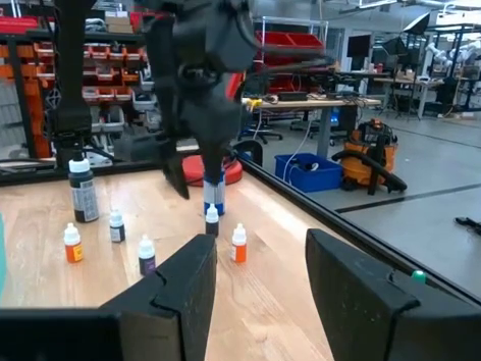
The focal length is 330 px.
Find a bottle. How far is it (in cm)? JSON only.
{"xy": [70, 234], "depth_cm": 40.1}
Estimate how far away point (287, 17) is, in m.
4.476
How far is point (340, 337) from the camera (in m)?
0.080
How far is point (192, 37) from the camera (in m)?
0.315
